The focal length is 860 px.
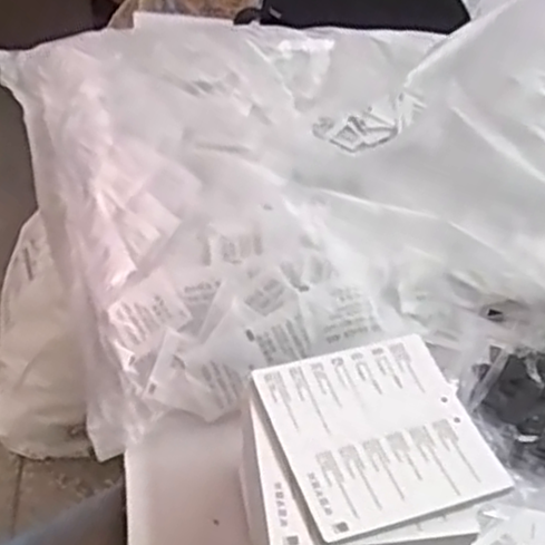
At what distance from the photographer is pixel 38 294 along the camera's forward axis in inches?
49.28

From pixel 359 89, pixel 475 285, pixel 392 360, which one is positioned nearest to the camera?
pixel 392 360

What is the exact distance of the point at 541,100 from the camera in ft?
2.26

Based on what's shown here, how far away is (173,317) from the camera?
48.1 cm

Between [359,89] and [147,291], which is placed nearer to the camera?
[147,291]

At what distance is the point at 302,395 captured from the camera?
1.327 feet

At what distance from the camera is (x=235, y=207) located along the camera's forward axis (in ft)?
1.70

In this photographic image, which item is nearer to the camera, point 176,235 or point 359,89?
point 176,235

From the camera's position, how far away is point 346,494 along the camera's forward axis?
1.187 feet

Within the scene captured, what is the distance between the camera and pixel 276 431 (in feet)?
1.27

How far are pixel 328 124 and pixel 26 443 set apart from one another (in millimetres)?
898

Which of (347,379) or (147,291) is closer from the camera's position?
(347,379)

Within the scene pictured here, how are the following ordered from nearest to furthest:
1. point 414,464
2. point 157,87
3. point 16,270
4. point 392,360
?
point 414,464
point 392,360
point 157,87
point 16,270

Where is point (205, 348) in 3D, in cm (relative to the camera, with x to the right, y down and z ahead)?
(-3.7, 4.2, 47.3)

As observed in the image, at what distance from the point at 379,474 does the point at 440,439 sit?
0.04 meters

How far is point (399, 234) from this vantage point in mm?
513

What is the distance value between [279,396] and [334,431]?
0.107ft

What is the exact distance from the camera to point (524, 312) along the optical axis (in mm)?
530

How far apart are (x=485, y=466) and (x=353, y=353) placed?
3.44 inches

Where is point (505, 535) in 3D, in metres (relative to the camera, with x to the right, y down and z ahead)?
(0.120, 0.135, 0.424)

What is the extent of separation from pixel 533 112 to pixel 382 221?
240 mm

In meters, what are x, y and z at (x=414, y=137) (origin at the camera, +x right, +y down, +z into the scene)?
(0.093, -0.088, 0.574)

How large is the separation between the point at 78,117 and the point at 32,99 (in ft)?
0.27
